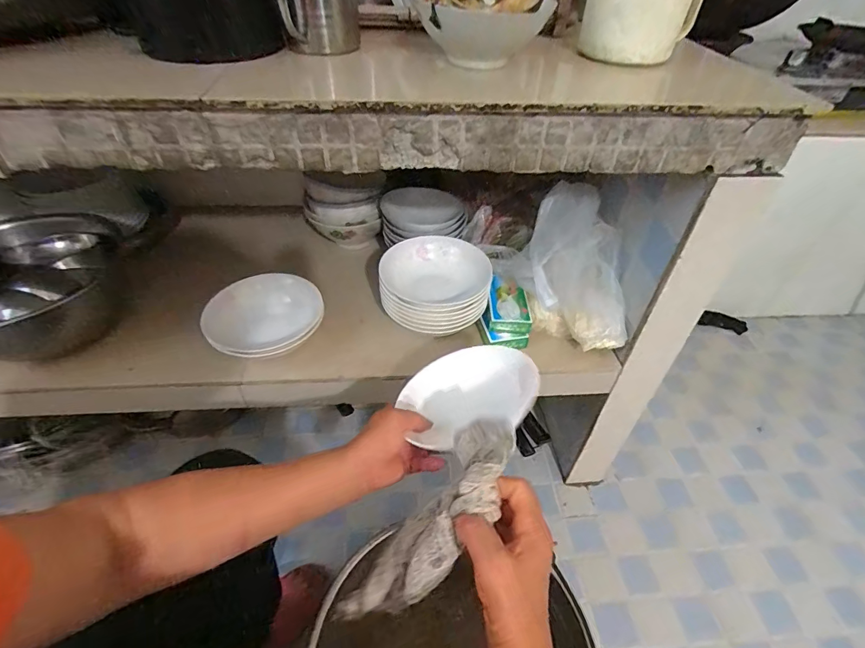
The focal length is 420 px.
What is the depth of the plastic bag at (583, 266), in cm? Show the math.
Edge pixels: (573, 182), (585, 351)
Physical span ~ 26.5 cm
Span in the image = sqrt((585 - 573)**2 + (351 - 182)**2) = 169 px
Depth = focal length * physical span / span in the image = 420 * 26.5 / 169 = 65.9 cm
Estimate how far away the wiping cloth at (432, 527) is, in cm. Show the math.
Edge pixels: (497, 419), (355, 619)
Physical span ~ 21.2 cm
Span in the image = sqrt((497 - 355)**2 + (619 - 419)**2) = 245 px
Depth = focal length * physical span / span in the image = 420 * 21.2 / 245 = 36.3 cm
